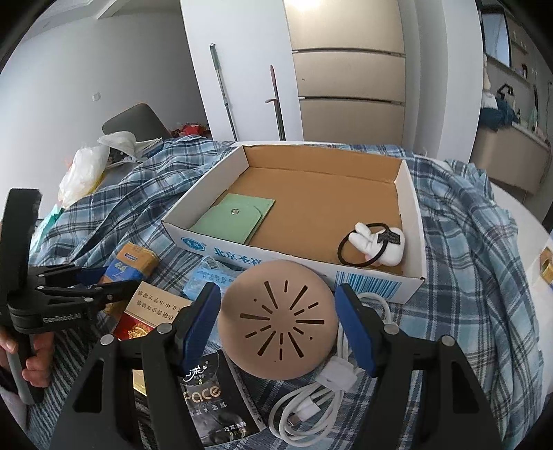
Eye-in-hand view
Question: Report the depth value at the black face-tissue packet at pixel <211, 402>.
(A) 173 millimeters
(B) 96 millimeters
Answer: B

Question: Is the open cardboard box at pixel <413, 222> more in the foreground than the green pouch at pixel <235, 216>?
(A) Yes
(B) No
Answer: A

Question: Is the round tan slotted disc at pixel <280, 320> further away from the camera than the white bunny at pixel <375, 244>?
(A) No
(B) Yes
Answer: A

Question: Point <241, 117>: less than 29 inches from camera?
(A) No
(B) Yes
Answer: A

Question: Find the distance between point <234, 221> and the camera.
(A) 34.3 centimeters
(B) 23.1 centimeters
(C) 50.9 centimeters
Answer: B

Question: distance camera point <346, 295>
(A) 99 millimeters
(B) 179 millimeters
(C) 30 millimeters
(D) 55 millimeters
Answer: A

